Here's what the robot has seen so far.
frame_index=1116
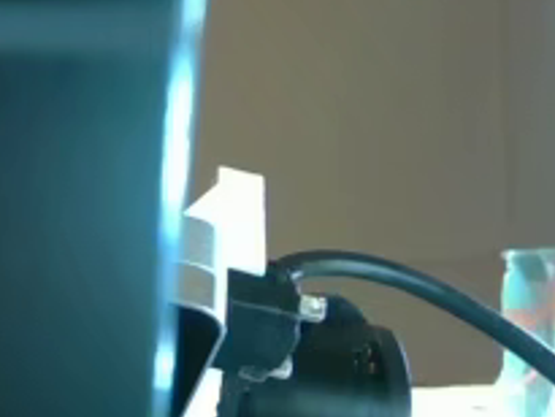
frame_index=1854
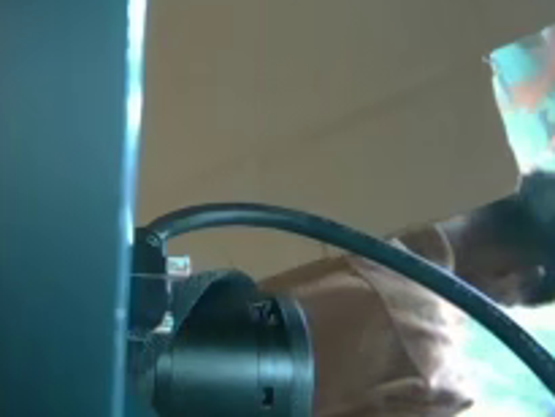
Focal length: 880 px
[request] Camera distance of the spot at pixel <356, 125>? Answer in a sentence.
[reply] The spot at pixel <356, 125> sits about 0.94 meters away.
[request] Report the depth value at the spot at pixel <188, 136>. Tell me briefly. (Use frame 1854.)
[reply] About 0.90 meters from the camera.
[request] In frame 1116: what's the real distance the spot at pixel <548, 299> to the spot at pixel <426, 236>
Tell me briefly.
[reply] Roughly 1.67 meters in a straight line.
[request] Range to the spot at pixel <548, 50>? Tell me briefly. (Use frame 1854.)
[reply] Maybe 2.49 meters.
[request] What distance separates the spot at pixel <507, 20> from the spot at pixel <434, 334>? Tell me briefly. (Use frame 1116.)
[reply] 0.35 meters or so.
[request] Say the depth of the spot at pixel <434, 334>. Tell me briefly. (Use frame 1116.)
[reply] Roughly 1.06 meters.
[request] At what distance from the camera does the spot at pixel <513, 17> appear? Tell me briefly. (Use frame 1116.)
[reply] 0.98 meters from the camera.
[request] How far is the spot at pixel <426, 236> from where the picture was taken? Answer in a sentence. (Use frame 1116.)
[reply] The spot at pixel <426, 236> sits about 1.03 meters away.
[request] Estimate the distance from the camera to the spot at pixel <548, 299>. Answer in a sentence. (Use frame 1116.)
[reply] Its depth is about 2.60 meters.
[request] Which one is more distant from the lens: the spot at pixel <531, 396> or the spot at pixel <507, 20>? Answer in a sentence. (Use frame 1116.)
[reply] That would be the spot at pixel <531, 396>.
